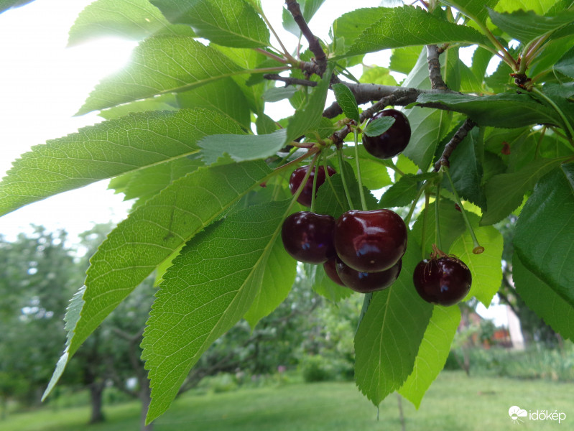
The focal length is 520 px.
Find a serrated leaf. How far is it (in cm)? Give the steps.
Location: (159, 235)
Opposite edges: (67, 350), (261, 161)
Size in pixels = sqrt((261 - 67)^2 + (350 - 161)^2) = 271 px
Physical size ≈ 8.8 cm
Distance from the camera = focal length * physical size / size in pixels = 520 * 8.8 / 271 = 16.9 cm
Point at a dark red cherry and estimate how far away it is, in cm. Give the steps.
Location: (370, 239)
Opposite edges: (334, 239), (406, 239)
Size in pixels = 406 - 334 = 72 px
Physical size ≈ 2.4 cm
Distance from the camera = focal length * physical size / size in pixels = 520 * 2.4 / 72 = 17.3 cm
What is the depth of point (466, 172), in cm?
21.7
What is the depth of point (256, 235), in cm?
20.0
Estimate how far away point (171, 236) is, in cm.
17.5
